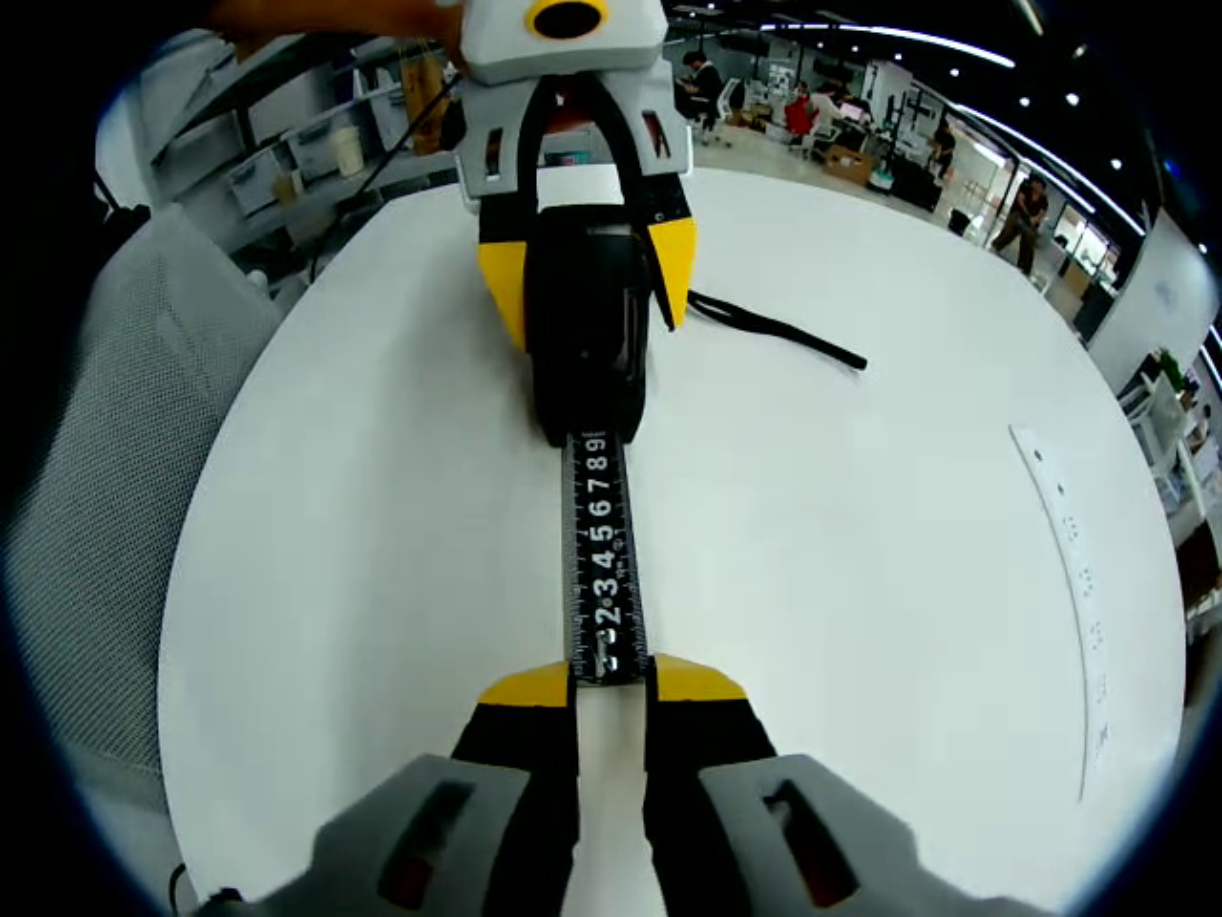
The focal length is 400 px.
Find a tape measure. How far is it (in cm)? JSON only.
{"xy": [608, 654], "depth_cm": 11.7}
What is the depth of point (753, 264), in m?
0.259
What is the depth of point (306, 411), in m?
0.184
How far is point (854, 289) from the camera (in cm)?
25.3
